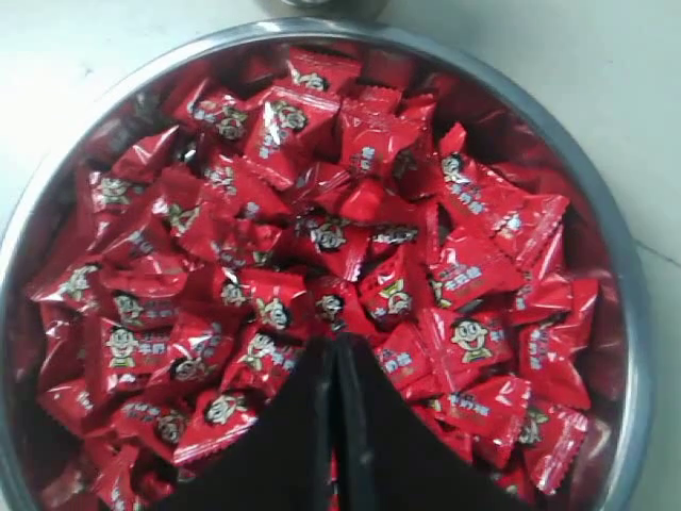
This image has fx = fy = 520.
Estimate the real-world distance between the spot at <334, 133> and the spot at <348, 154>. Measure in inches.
0.6 in
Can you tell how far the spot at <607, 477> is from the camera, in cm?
Close to 16.0 cm.
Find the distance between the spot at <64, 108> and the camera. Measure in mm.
256 mm, roughly.
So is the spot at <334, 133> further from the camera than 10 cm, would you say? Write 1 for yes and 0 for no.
1
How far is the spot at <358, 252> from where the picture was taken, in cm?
Roughly 20.6 cm from the viewpoint.
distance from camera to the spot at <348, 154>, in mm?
Its depth is about 203 mm.
